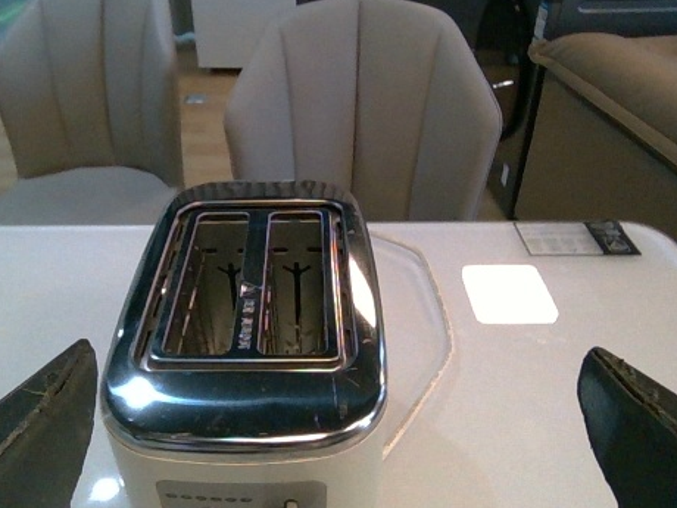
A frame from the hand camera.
<question>If the end effector travels 0.2 m straight along where it's pointed, does it stop short of the white-and-chrome two-slot toaster at (x=245, y=396)? Format: JSON</question>
<answer>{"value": false}</answer>
<question>How far do I need to slide sideways to line up with the white-and-chrome two-slot toaster at (x=245, y=396)? (Unit: m) Format: JSON Count right as positive.</question>
<answer>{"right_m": -0.030}</answer>
<question>For alignment with the white-and-chrome two-slot toaster at (x=245, y=396), how much vertical motion in the tool frame does the gripper need? (Unit: m) Format: JSON Use signs: + is down.</question>
<answer>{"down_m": 0.141}</answer>
